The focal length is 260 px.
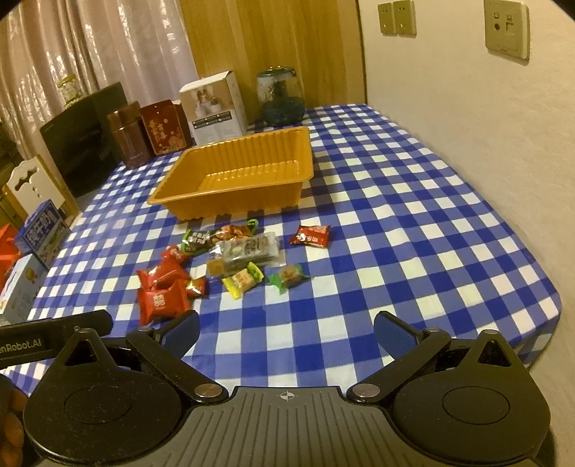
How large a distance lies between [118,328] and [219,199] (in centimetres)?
24.6

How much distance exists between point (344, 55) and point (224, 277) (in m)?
0.75

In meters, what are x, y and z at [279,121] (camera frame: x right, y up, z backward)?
(-0.022, 0.349, -0.682)

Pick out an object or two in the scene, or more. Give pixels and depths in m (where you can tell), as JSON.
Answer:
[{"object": "yellow candy", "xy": [242, 280], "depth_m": 0.316}, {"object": "clear bar", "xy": [248, 250]}]

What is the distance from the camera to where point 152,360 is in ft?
0.22

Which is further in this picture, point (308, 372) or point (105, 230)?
point (105, 230)

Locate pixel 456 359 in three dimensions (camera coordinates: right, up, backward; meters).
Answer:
(0.057, -0.038, -0.072)

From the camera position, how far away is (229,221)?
0.42 meters

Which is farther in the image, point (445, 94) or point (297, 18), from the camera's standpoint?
point (297, 18)

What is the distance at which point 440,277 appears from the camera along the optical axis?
0.28 meters

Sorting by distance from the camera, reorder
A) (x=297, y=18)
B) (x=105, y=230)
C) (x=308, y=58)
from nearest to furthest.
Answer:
(x=105, y=230)
(x=297, y=18)
(x=308, y=58)

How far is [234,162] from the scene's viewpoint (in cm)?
54.5

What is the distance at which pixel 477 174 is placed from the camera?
36.8cm

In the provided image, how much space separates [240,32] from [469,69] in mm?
611

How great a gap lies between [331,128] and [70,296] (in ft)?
2.27

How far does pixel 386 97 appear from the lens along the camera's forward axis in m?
0.63

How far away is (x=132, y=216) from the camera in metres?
0.50

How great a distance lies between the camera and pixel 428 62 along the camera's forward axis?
15.23 inches
